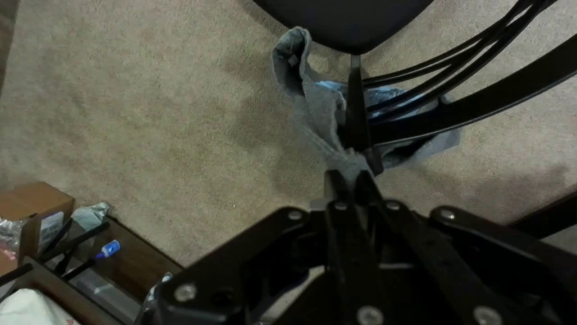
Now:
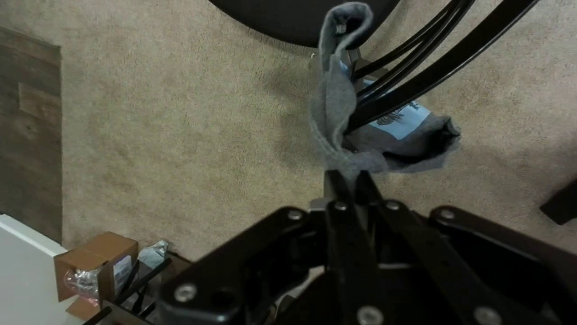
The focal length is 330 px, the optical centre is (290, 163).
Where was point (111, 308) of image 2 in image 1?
[33, 265]
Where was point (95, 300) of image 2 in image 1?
[13, 253]
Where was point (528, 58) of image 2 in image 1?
hidden
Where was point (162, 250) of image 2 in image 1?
[101, 213]
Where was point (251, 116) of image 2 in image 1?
[229, 94]
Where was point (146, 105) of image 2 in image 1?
[115, 55]
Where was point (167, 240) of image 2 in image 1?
[109, 203]
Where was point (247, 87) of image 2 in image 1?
[231, 64]
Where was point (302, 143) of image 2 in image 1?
[276, 133]
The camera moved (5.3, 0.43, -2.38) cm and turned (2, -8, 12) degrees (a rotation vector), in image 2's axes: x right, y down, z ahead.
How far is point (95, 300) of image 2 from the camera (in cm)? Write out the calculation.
In image 1: (13, 253)
Lens distortion: small
Without the rotation = (13, 253) rotated by (-2, 8, -12) degrees = (104, 303)
Parallax in x = 104 - 95 = 9 px, too small to triangulate
Depth by eye ≈ 155.7 cm
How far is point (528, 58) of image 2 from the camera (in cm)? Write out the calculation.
In image 1: hidden, so can't triangulate
Depth by eye ≈ 93.4 cm
